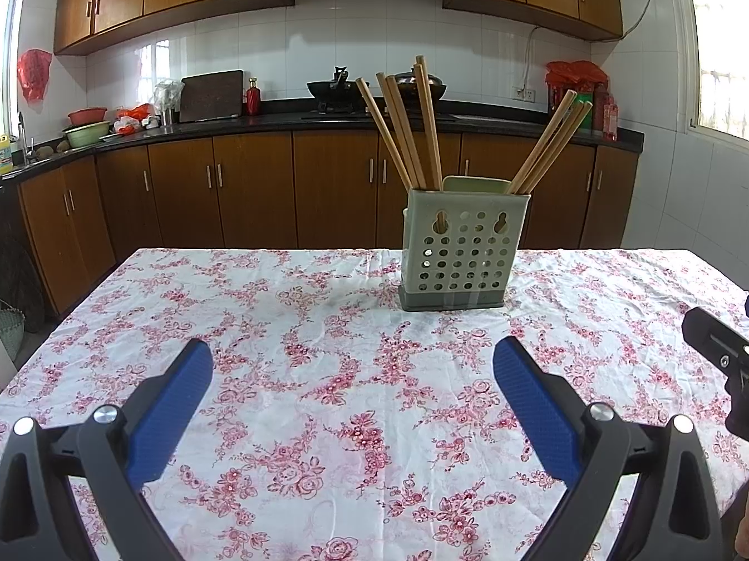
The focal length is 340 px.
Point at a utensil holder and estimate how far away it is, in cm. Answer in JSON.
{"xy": [456, 254], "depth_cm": 35.7}
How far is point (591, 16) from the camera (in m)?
1.28
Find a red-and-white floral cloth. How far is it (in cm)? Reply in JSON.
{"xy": [354, 453], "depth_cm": 21.5}
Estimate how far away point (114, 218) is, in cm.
156.8
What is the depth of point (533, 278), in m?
0.45
